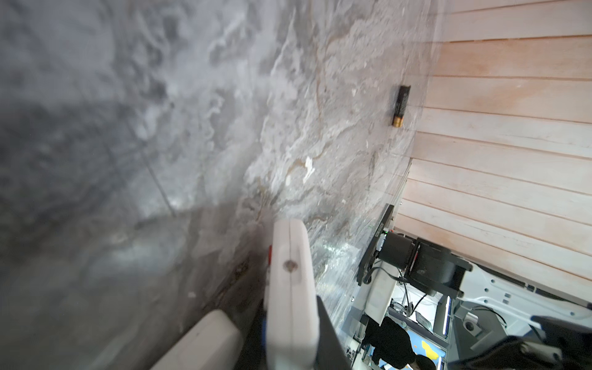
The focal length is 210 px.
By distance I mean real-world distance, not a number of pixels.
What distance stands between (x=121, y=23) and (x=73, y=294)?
53mm

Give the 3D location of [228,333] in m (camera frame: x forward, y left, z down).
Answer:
(0.072, 0.021, 0.046)

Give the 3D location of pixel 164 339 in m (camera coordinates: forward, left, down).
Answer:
(0.069, 0.041, 0.046)

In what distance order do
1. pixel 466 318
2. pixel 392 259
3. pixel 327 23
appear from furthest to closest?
pixel 466 318 → pixel 392 259 → pixel 327 23

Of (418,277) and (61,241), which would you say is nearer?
(61,241)

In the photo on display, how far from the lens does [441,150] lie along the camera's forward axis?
590 mm

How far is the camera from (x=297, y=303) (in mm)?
63

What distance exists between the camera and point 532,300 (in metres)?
0.345

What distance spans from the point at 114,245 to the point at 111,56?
0.038m

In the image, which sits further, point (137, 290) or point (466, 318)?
point (466, 318)

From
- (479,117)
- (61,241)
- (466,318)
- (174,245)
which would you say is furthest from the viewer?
(466,318)

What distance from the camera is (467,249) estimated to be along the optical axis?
68.1 cm

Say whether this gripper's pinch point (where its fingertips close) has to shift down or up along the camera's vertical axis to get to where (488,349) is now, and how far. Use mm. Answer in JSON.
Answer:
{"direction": "down", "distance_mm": 75}

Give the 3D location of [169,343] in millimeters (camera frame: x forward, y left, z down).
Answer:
(71, 41, 49)

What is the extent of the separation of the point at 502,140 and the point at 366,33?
24.06 inches

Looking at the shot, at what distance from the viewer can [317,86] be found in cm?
9.8

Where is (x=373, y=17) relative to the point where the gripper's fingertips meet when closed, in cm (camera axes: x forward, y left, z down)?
(3.1, -5.2, -14.9)

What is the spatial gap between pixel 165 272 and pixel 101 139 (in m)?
0.038

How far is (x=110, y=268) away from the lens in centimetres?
4.9

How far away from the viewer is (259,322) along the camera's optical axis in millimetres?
77

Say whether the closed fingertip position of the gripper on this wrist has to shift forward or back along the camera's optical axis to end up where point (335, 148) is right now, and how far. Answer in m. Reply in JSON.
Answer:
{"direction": "forward", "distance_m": 0.041}

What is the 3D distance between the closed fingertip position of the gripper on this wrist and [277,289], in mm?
36

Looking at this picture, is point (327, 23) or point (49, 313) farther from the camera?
point (327, 23)

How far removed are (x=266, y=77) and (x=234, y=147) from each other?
0.99 inches

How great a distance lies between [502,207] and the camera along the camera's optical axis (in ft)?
1.873

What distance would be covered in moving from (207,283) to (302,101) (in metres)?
0.080

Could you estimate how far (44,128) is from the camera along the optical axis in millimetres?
35
